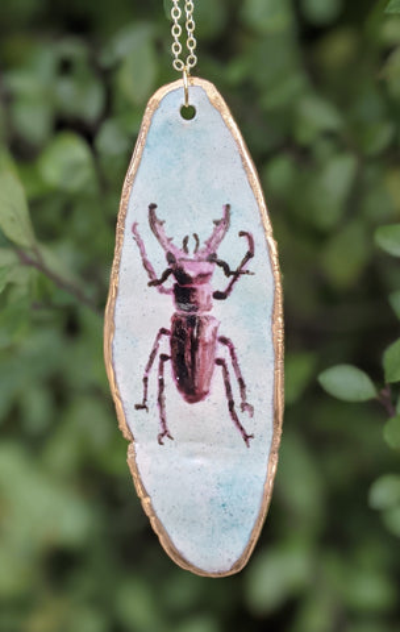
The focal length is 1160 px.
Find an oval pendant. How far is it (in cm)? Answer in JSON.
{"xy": [196, 331], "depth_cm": 15.3}
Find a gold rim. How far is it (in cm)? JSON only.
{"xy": [278, 325], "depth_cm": 15.2}
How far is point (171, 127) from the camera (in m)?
0.15
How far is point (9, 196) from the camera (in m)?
0.16
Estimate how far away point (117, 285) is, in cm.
15.3
